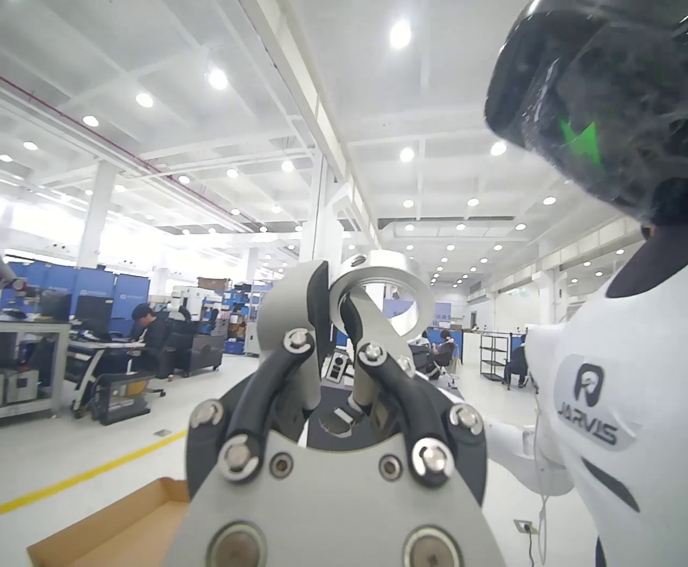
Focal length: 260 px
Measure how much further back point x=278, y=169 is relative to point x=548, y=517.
~3.54 m.
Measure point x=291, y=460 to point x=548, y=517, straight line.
~2.62 m.
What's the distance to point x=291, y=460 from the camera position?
~0.06 m.
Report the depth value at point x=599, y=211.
~5.19 m.
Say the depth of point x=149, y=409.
~2.73 m.
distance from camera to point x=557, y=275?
~6.91 m.
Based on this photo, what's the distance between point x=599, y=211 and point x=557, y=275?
~2.22 m.
